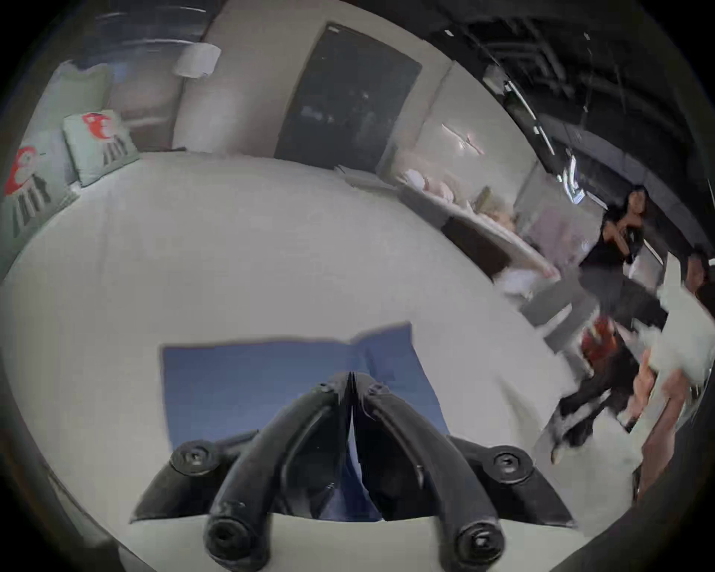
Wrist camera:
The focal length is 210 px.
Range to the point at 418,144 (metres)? It's about 2.675 m away.
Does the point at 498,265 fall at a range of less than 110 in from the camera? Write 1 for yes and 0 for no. 1
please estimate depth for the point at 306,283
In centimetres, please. Maybe 30.1 cm.
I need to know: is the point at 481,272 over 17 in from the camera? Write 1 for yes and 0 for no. 1
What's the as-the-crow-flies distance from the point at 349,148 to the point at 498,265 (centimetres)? approx 233.2 cm
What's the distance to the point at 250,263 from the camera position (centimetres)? It's 29.0 cm away.
